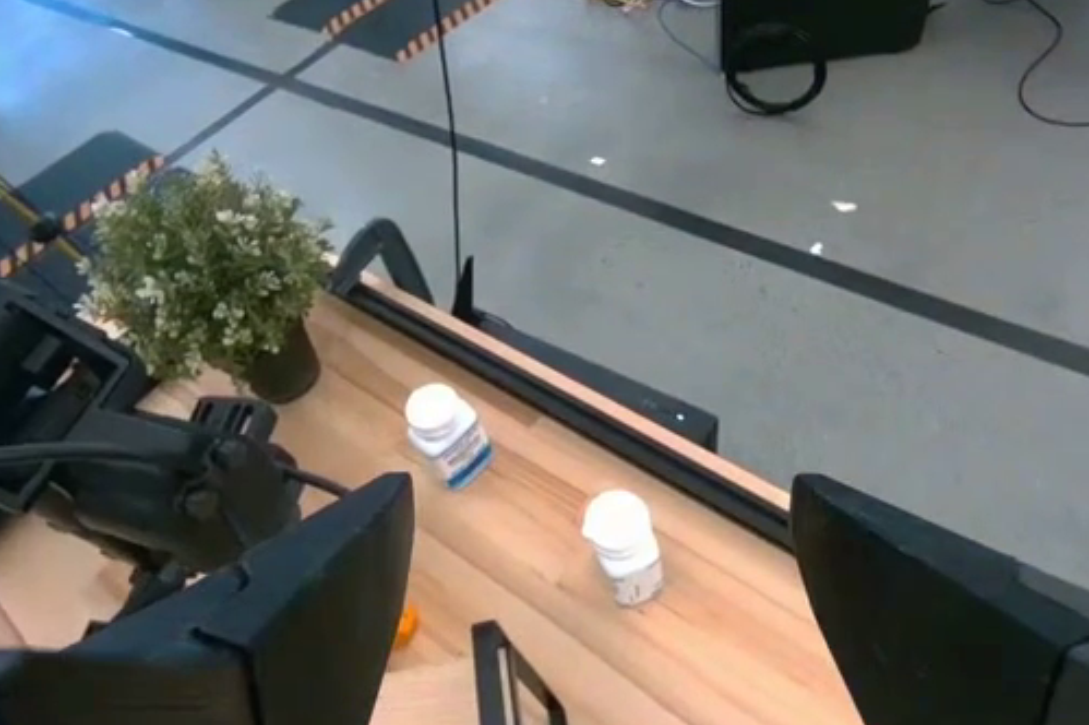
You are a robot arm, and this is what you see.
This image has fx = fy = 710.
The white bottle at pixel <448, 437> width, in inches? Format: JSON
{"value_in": 2}
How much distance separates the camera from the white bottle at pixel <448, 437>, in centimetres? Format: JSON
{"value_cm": 52}
